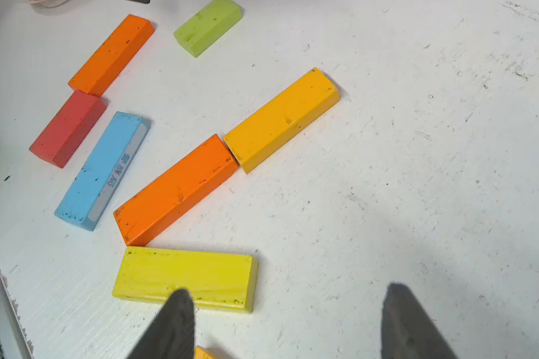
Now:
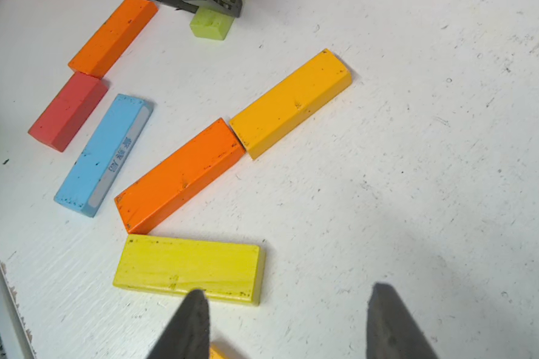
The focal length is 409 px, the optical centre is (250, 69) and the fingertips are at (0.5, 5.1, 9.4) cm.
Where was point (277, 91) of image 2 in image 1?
[269, 108]
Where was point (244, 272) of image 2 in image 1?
[237, 281]
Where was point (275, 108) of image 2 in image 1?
[267, 124]
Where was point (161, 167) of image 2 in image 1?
[158, 181]
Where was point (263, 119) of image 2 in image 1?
[255, 134]
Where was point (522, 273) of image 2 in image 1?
[498, 278]
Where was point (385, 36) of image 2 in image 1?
[371, 55]
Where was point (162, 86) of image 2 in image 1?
[160, 104]
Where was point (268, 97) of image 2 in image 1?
[260, 114]
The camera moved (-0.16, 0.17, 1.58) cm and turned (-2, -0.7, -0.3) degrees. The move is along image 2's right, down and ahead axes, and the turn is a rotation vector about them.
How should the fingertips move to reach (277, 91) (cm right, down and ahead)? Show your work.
In image 1: (269, 108)
Lens distortion: small
Without the rotation = (269, 108) rotated by (2, 0.7, 0.3) degrees = (274, 94)
Disparity in x = 274 - 277 = -3 px, too small to triangulate
Depth ≈ 28.5 cm
Right of the camera = (x - centre x) · depth / focal length = (277 - 250) · 28.5 / 409 = 1.9 cm
Down from the camera = (y - centre y) · depth / focal length = (91 - 69) · 28.5 / 409 = 1.5 cm
Offset = (right, down, depth) - fingertips = (1.9, 1.5, 28.5) - (0.5, 5.1, 9.4) = (1.4, -3.6, 19.1) cm
Between the fingers? no
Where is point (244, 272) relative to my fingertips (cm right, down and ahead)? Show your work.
In image 1: (237, 281)
Lens distortion: small
Without the rotation = (237, 281) rotated by (2, 0.7, 0.3) degrees = (241, 263)
Disparity in y = 263 - 272 = -9 px, too small to triangulate
Depth ≈ 22.8 cm
Right of the camera ≈ -0.3 cm
Down from the camera ≈ 10.6 cm
Offset = (right, down, depth) - fingertips = (-0.3, 10.6, 22.8) - (0.5, 5.1, 9.4) = (-0.8, 5.5, 13.4) cm
Between the fingers? no
